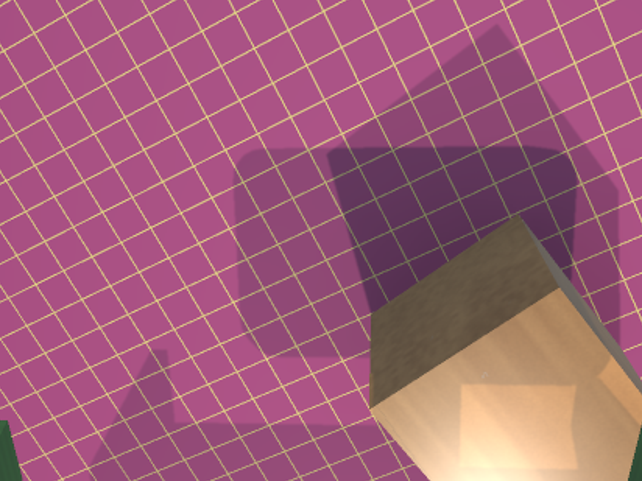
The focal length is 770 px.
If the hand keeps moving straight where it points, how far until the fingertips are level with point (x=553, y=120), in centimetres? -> 9.2 cm more.
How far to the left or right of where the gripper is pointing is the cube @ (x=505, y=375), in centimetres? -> Probably 3.7 cm right.
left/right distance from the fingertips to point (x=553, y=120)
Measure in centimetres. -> 5.5 cm right, more or less.
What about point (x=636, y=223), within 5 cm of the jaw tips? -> No.
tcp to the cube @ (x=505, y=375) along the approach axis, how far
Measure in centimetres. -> I'd say 4.0 cm.
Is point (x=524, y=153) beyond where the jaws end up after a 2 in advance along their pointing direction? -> Yes.
